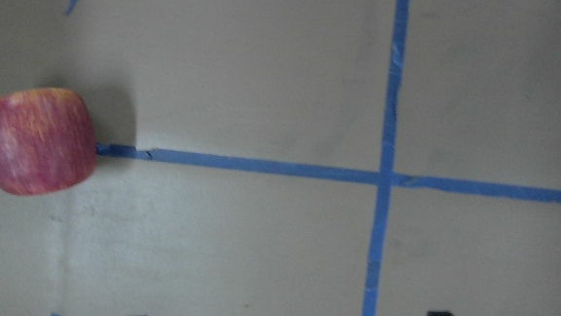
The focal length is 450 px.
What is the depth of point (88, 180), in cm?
35.5
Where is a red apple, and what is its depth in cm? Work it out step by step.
Location: (33, 134)
Opposite edges: (23, 90), (48, 192)
Size in the image = √((48 − 23)² + (192 − 90)²) = 105 px
Physical size ≈ 6.7 cm
Depth = focal length × physical size / size in the image = 450 × 6.7 / 105 = 28.7 cm
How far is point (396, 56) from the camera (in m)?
0.327
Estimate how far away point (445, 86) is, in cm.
32.6
